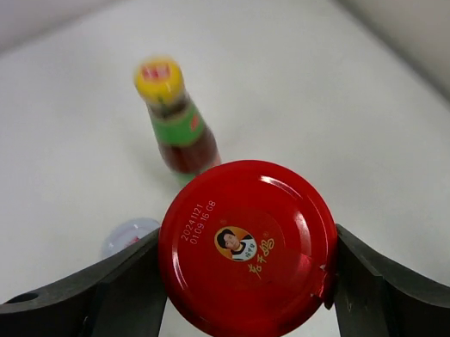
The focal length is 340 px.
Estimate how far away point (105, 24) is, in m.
0.51
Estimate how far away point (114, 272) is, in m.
0.09
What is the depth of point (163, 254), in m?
0.11
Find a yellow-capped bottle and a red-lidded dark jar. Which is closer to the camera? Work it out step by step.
Yellow-capped bottle: pixel (188, 147), depth: about 28.6 cm
Red-lidded dark jar: pixel (249, 237), depth: about 11.5 cm
Compare the depths: 11.5 < 28.6
Closer to the camera: red-lidded dark jar
